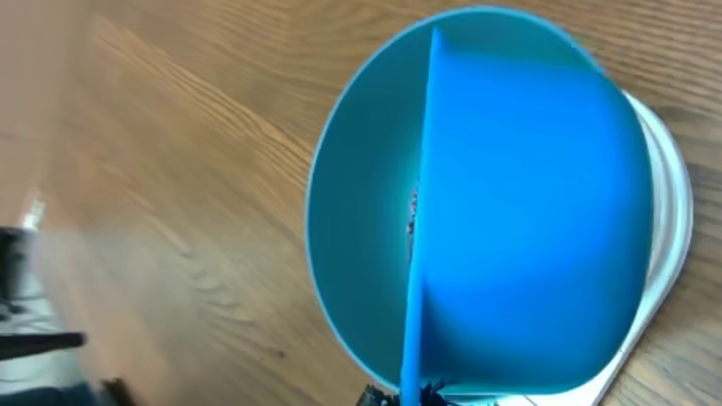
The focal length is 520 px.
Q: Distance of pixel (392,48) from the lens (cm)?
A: Roughly 25cm.
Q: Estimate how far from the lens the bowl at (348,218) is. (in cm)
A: Approximately 28cm.
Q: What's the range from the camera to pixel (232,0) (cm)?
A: 55cm.
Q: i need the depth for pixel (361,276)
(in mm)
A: It's 278mm away.
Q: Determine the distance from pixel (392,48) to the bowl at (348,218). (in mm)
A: The distance is about 93mm.
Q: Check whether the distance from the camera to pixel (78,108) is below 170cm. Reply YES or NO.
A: YES
